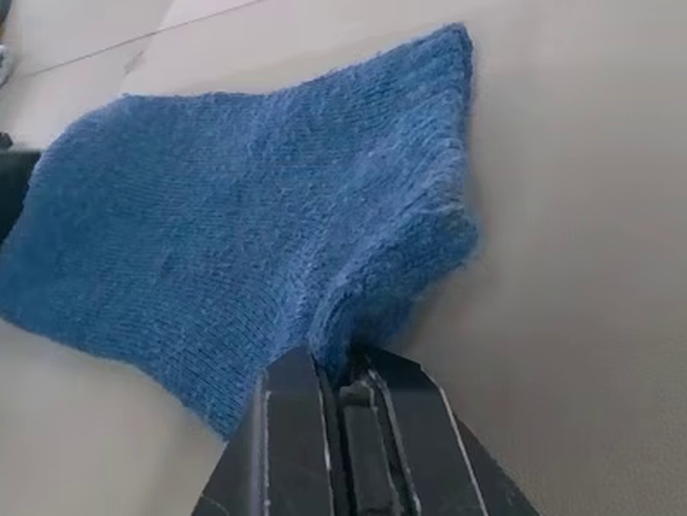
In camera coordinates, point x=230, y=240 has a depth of 0.14 metres.
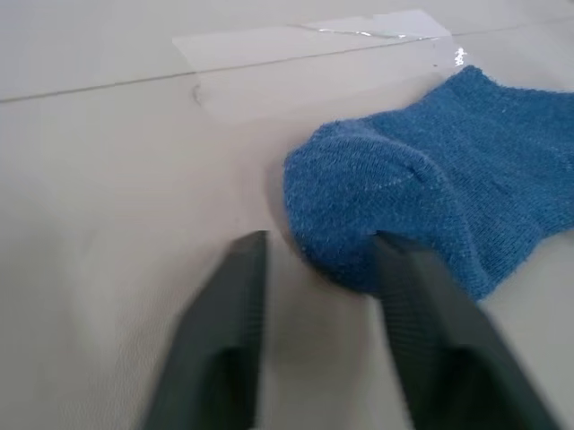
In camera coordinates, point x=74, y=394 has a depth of 0.08 metres.
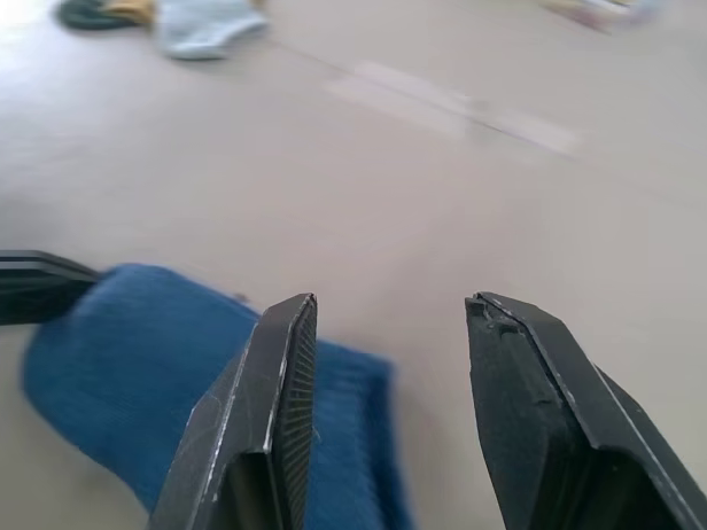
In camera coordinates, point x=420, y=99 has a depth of 0.34 metres.
